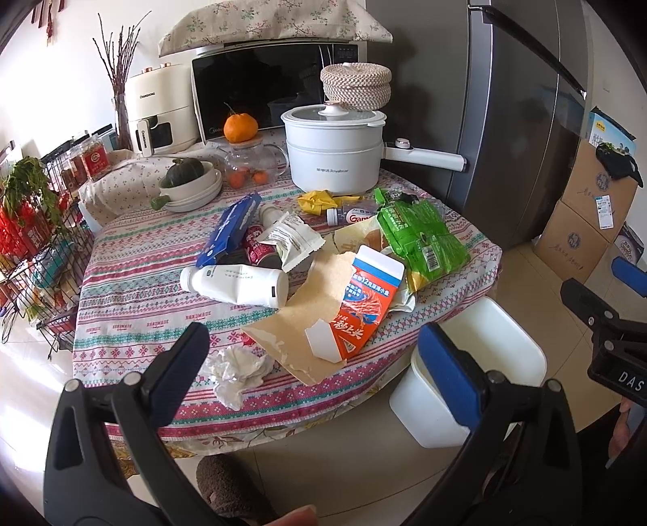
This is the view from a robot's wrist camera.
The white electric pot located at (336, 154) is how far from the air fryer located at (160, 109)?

It comes to 54.1 centimeters.

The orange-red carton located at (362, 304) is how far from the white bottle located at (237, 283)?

It comes to 17.1 centimeters.

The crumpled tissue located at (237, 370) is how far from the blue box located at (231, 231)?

It comes to 21.3 centimeters.

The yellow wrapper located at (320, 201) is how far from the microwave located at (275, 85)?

It comes to 36.6 centimeters.

